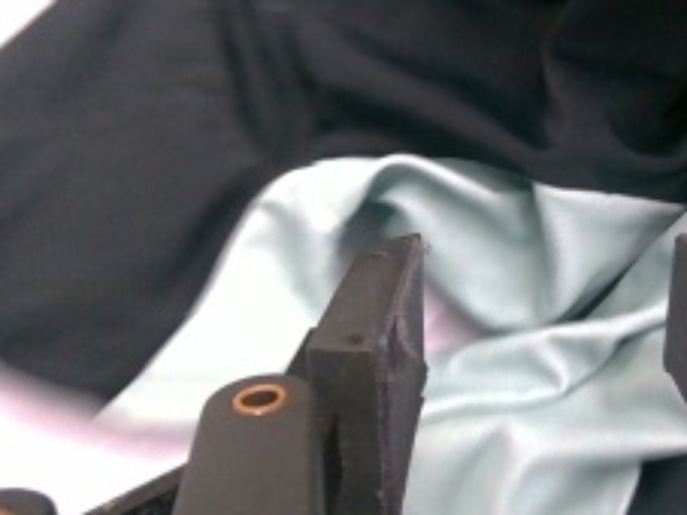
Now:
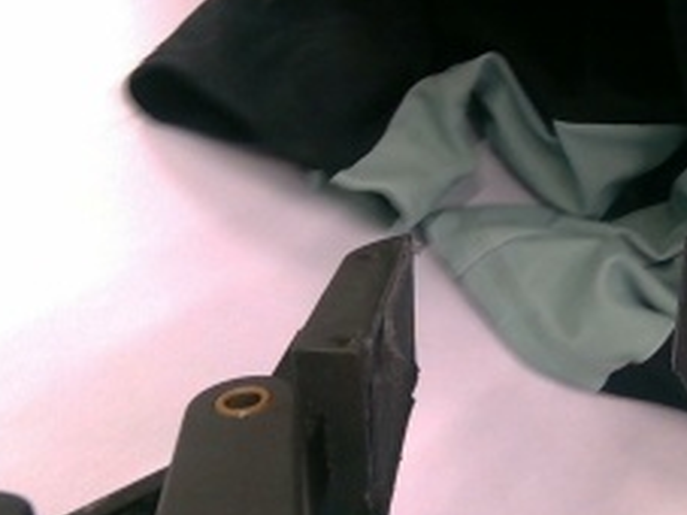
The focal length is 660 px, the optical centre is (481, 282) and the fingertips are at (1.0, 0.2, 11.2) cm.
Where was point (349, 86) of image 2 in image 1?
[155, 220]
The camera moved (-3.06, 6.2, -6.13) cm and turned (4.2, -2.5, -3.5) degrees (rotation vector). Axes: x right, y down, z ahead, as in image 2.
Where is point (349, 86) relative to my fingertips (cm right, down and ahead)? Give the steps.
Same point in image 1: (155, 220)
Lens distortion: small
With the camera's turn undone = (155, 220) rotated by (-4.2, 2.5, 3.5) degrees = (194, 251)
Parallax in y = 251 - 86 = 165 px
Pixels from centre = 251 - 282 = -31 px
Depth = (focal length × move down - pixels from centre × move ahead) / parallax = (660 × 6.2 - (-31) × (-6.13)) / 165 = (4092 - 190.03) / 165 = 3901.97 / 165 = 23.6 cm
Right of the camera = (x - centre x) × depth / focal length = (349 - 481) × 23.6 / 660 = -4.7 cm
Down from the camera = (y - centre y) × depth / focal length = (86 - 282) × 23.6 / 660 = -7.0 cm
Offset = (right, down, depth) - fingertips = (-4.7, -7.0, 23.6) - (1.0, 0.2, 11.2) = (-5.7, -7.2, 12.4) cm
Between the fingers? no
